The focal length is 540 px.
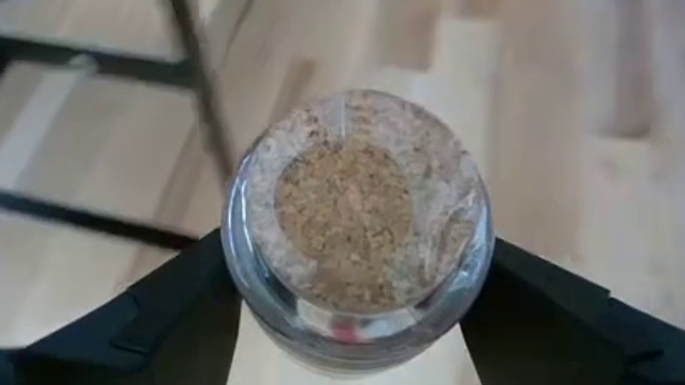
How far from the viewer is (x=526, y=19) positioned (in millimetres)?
365

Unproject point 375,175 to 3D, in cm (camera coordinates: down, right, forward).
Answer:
(-0.3, 0.5, 7.9)

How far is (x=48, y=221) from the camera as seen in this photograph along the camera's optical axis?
27.7 centimetres

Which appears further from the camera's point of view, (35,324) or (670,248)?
(670,248)

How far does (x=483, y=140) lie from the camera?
315mm

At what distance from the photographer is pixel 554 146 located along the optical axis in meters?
0.314

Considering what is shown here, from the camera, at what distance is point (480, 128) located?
319 mm

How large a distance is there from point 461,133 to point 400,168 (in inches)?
9.66

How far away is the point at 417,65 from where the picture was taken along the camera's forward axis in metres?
0.341

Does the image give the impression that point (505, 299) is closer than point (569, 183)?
Yes

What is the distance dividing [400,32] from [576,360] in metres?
0.315

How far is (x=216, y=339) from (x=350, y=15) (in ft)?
1.028

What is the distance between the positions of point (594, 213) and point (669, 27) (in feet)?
0.524

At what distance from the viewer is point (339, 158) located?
8.0 centimetres

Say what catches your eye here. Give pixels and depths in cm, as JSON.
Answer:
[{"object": "tan lid", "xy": [354, 231], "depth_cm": 7.6}]

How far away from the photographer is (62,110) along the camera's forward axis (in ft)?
1.031

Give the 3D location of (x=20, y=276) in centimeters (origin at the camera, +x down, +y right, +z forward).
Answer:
(4.4, -16.6, 26.2)

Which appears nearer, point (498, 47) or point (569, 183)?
point (569, 183)
